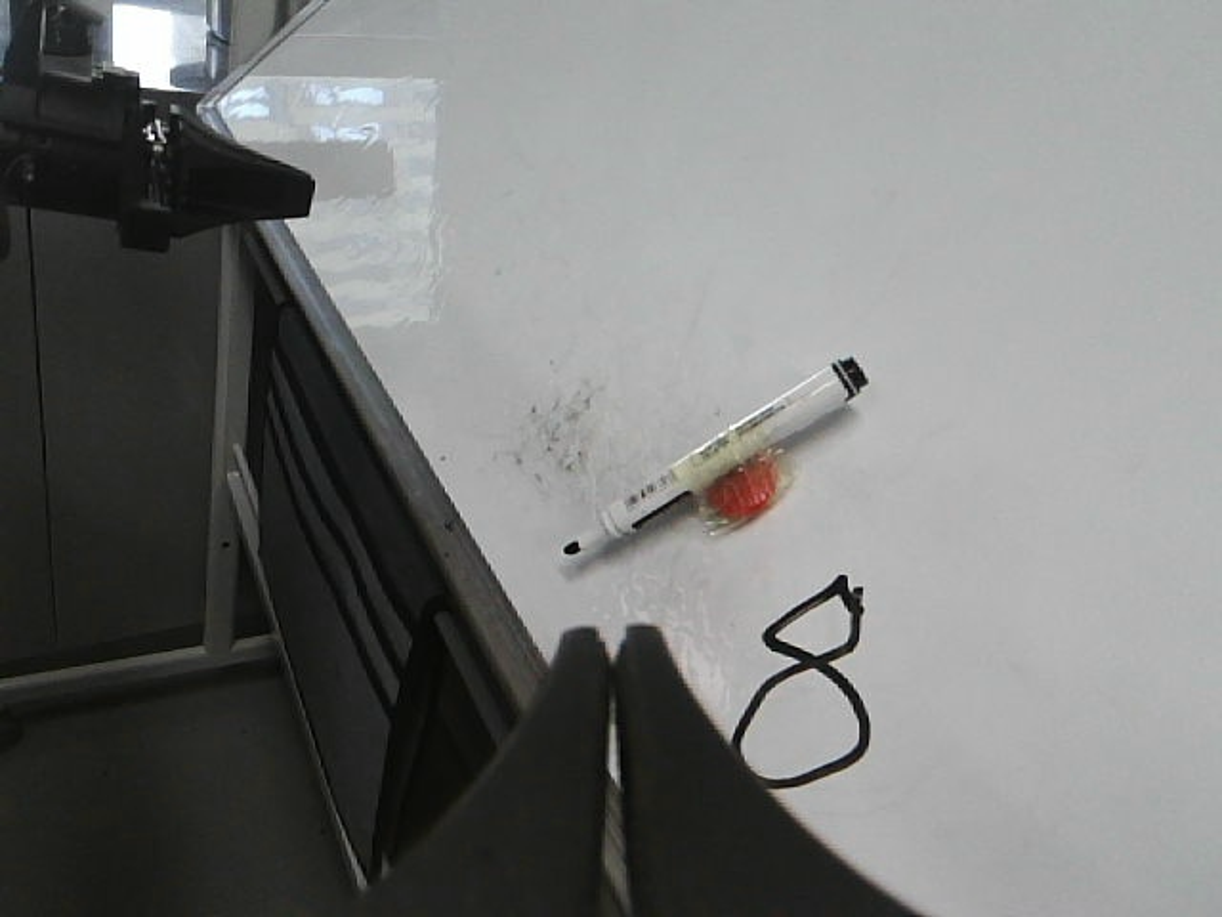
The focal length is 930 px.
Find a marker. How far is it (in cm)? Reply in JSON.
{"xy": [833, 386], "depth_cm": 36.9}
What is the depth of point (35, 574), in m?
1.067
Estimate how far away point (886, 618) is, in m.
0.322
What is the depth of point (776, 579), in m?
0.351
